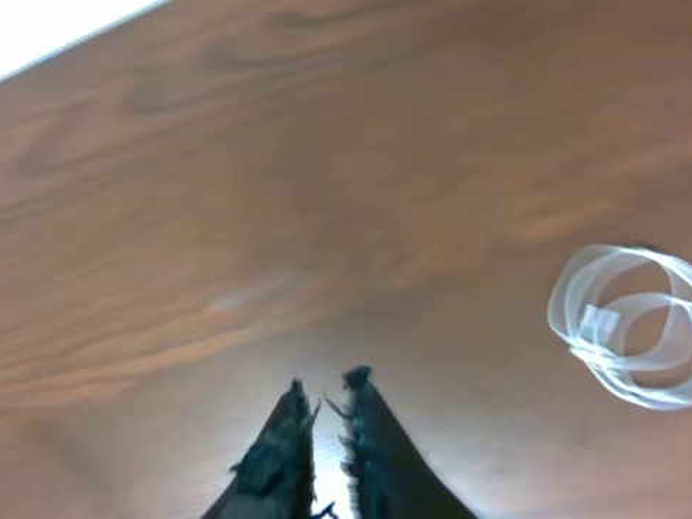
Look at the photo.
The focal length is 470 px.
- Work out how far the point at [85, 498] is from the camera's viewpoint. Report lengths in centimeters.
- I'd estimate 44.3 cm.
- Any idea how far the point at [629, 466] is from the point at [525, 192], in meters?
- About 0.242 m, straight-line.
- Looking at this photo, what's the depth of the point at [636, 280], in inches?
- Depth: 15.9 in.
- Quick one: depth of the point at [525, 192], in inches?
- Maybe 16.4 in.
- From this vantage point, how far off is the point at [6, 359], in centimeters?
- 45.6 cm, roughly.
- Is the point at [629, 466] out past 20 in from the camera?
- No.
